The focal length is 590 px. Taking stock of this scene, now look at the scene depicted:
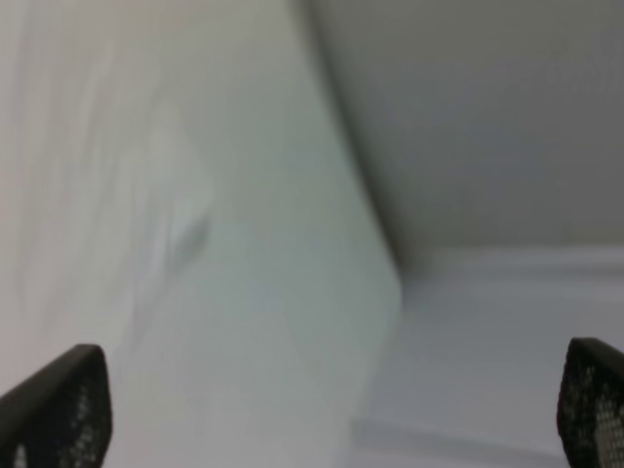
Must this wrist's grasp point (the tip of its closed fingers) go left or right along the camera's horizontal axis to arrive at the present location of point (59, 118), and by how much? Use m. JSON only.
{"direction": "left", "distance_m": 0.120}

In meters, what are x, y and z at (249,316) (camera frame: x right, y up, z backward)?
(-0.041, -0.053, -0.395)

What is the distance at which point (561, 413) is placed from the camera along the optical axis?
118 millimetres

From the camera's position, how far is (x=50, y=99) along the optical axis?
0.884ft

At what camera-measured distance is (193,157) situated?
13.58 inches

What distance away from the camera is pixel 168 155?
32.9 cm

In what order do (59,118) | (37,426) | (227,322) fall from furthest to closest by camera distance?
(227,322), (59,118), (37,426)

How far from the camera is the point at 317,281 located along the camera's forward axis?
18.45 inches

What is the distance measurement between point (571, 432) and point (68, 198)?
0.241m

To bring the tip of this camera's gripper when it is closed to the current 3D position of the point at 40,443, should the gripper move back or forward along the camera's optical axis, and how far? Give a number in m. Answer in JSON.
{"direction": "back", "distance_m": 0.026}

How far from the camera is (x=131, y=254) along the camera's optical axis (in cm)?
31.3

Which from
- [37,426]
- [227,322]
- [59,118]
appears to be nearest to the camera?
[37,426]

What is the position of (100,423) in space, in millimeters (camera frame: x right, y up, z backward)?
(-41, -37, -117)

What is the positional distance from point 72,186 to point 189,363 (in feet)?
0.419

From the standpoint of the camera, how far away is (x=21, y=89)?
25.8 centimetres

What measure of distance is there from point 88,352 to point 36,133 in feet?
0.604

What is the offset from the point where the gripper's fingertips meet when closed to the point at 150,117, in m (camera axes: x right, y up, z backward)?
(-0.090, 0.095, -0.197)

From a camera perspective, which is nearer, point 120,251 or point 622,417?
point 622,417

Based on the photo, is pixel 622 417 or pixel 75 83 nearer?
pixel 622 417

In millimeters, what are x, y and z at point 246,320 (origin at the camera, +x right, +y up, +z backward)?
(-43, -55, -393)

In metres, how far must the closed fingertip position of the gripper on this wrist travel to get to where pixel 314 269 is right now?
0.345

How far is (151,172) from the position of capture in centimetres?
32.0

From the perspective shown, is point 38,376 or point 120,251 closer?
point 38,376

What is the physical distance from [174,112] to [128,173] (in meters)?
0.047

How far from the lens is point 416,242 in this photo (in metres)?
0.645
